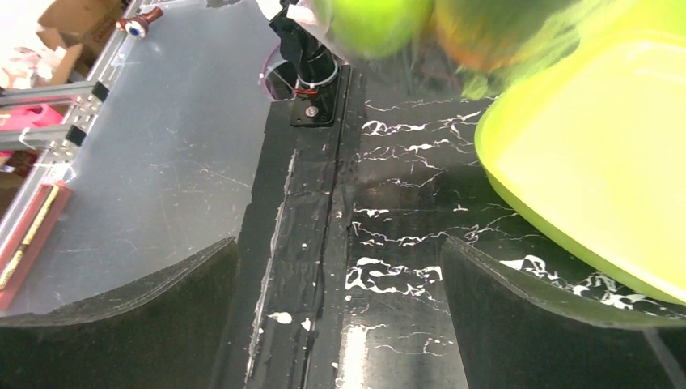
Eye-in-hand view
Which would the camera see as farther away: the point at [304, 127] or the point at [554, 93]?
the point at [304, 127]
Does the gap between the lens and the point at [291, 30] exceed 10 in?
yep
Which of these two is further from the camera: the point at [548, 128], the point at [404, 326]?
the point at [548, 128]
Estimate, in the real 3D scene, the distance from the point at [291, 30] to the point at [536, 80]. (in inches)
12.4 in
